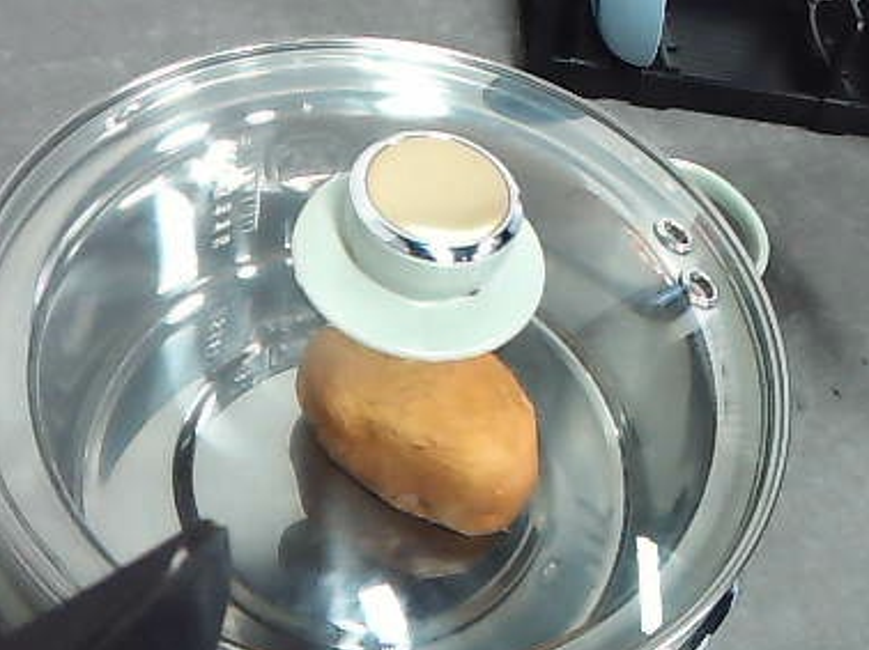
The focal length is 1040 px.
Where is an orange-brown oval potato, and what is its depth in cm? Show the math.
Position in the image: (437, 439)
Opposite edges: (309, 417), (536, 453)
Size in the image = √((536 − 309)² + (453 − 417)²) = 230 px
Physical size ≈ 7.9 cm
Distance = focal length × physical size / size in the image = 1040 × 7.9 / 230 = 35.7 cm
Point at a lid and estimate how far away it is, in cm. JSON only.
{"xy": [136, 315], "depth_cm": 35.4}
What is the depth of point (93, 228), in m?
0.326
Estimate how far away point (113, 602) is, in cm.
10.2
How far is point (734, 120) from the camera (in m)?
0.649
